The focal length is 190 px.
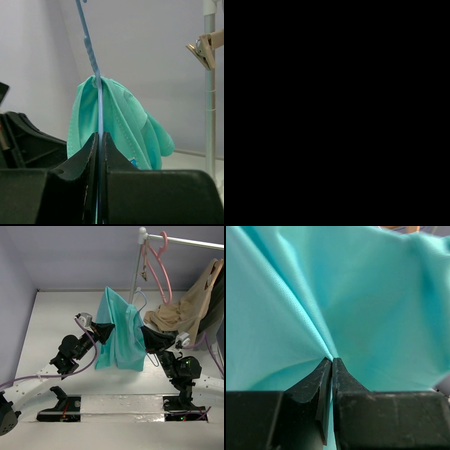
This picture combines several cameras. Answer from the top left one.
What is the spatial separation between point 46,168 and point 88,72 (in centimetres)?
71.4

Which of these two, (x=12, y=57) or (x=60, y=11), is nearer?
(x=12, y=57)

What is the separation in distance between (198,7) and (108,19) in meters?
0.344

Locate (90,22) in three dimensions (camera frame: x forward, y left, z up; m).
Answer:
(0.814, 0.096, 0.396)

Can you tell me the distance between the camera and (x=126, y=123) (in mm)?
169

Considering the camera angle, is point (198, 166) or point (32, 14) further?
point (32, 14)

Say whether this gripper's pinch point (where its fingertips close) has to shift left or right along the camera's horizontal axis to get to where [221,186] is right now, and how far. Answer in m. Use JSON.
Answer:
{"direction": "right", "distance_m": 0.311}

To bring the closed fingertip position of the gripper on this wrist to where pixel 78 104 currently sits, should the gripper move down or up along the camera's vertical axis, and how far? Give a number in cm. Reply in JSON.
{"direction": "up", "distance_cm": 2.8}

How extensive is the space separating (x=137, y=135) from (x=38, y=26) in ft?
2.592

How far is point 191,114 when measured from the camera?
691mm

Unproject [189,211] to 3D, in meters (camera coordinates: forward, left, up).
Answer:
(0.030, -0.013, -0.016)

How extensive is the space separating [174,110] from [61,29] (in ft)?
2.079

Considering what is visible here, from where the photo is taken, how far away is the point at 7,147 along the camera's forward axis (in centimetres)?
24.0

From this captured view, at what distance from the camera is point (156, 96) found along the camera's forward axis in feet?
2.471

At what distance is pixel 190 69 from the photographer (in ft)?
2.093

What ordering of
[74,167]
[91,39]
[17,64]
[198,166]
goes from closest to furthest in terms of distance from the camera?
[74,167] < [198,166] < [17,64] < [91,39]

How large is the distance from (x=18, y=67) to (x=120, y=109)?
0.687 m

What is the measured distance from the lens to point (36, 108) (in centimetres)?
78.5

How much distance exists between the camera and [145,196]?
0.102 feet

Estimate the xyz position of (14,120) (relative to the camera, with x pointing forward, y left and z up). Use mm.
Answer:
(256, 138, -12)

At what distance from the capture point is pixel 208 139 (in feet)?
1.575

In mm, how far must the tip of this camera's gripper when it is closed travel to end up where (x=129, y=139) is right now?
31

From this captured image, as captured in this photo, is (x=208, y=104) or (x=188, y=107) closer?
(x=208, y=104)

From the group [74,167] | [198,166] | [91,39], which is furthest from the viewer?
[91,39]

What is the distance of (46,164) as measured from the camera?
10.38 inches

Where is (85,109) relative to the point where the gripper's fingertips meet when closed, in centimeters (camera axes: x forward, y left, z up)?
(3.8, 1.8, 2.2)

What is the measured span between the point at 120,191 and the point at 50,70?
87.2 cm
